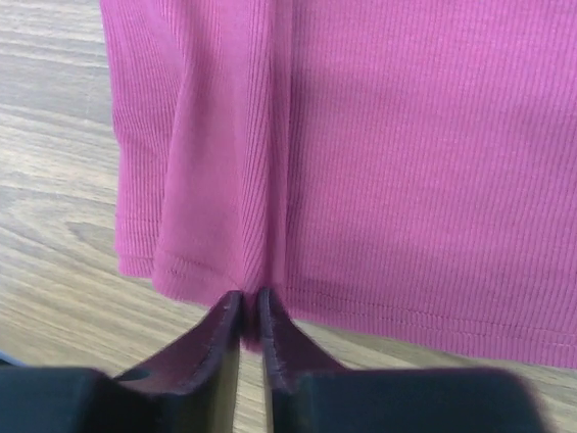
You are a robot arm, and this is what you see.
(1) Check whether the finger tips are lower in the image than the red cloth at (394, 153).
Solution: Yes.
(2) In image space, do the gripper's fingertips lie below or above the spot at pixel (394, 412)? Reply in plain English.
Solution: In the picture, the gripper's fingertips are above the spot at pixel (394, 412).
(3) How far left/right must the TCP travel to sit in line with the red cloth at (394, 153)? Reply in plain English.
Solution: About 52 mm right.
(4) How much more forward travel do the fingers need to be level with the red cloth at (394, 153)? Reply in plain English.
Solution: 38 mm or so.
